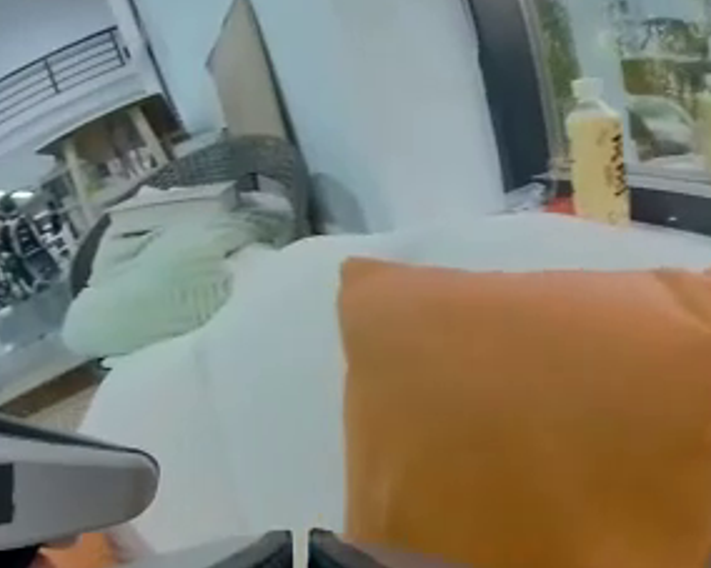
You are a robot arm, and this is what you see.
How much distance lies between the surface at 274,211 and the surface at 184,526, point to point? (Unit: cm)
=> ~58 centimetres
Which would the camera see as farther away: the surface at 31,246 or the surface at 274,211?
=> the surface at 31,246
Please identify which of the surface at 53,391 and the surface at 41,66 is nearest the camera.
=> the surface at 53,391
